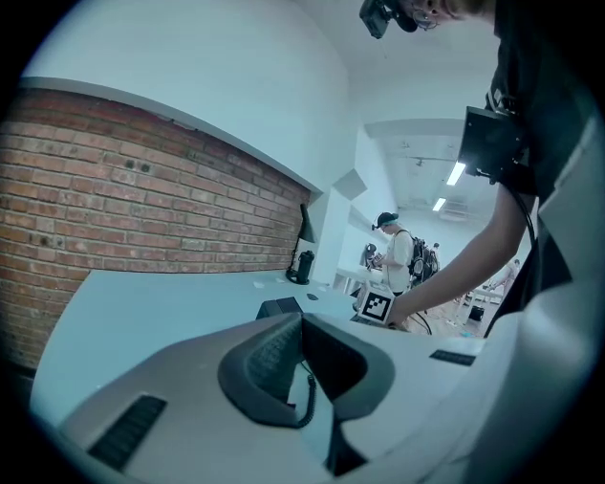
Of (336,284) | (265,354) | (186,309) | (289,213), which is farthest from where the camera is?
(336,284)

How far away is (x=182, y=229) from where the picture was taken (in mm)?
546

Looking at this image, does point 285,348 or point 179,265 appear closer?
point 285,348

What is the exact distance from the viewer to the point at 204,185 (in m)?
0.577

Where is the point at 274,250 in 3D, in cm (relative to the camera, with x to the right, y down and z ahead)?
(-19.7, 5.8, 101.3)

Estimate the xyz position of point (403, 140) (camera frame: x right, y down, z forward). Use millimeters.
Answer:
(1841, -1844, 1961)

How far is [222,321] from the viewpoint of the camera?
1.236 ft

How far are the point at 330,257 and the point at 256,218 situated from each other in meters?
0.717

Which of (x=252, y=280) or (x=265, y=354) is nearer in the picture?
(x=265, y=354)

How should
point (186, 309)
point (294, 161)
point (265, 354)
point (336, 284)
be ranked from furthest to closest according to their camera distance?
point (336, 284), point (294, 161), point (186, 309), point (265, 354)

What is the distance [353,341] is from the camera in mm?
68

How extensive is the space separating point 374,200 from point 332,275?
154.6 centimetres

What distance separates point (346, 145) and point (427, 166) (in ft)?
9.492

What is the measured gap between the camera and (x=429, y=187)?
3.051m

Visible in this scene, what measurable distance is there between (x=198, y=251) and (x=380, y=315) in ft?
2.548

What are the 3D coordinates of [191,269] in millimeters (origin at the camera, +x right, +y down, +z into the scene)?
(-550, 137, 608)

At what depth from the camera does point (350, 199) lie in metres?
1.329

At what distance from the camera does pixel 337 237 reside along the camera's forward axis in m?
1.286

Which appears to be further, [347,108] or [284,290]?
[347,108]

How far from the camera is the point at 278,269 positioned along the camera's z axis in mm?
1082

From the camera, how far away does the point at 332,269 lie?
133.3 centimetres

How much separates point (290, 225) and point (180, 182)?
0.749 m

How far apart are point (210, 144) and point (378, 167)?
99.92 inches
